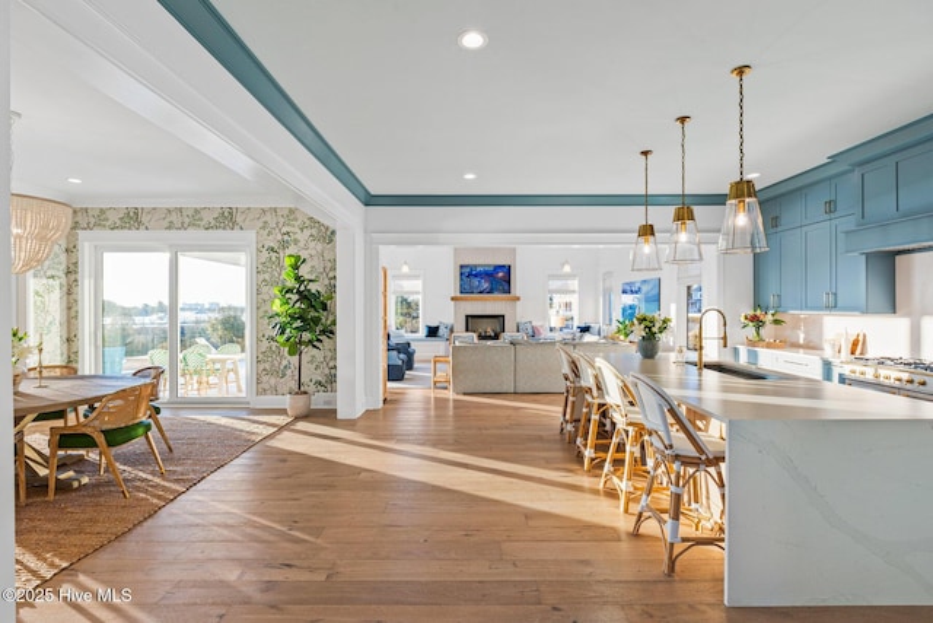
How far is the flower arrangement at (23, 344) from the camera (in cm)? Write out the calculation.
Opposite edges: (16, 326), (16, 366)
Physical span ~ 28.2 cm
Span in pixels = 366 - 326 = 40 px
Focal length ~ 480 px
Depth = focal length * physical span / span in pixels = 480 * 28.2 / 40 = 338.4 cm
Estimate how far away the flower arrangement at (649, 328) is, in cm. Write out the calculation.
Opposite edges: (631, 326), (670, 326)
Physical span ~ 32.7 cm
Span in pixels = 670 - 631 = 39 px
Depth = focal length * physical span / span in pixels = 480 * 32.7 / 39 = 402.5 cm
